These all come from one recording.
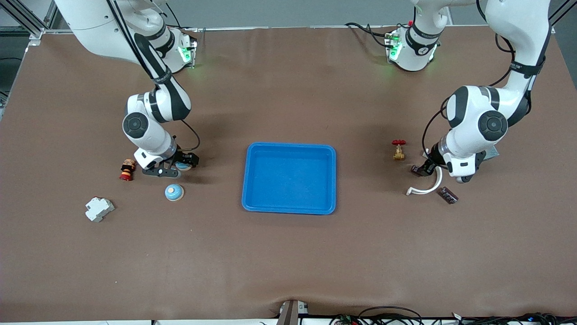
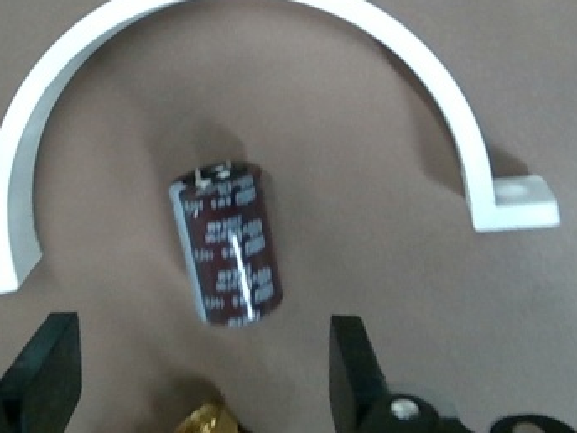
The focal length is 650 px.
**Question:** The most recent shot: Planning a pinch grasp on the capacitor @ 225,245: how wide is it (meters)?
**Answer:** approx. 0.028 m

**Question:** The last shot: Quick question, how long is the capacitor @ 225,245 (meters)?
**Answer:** approx. 0.052 m

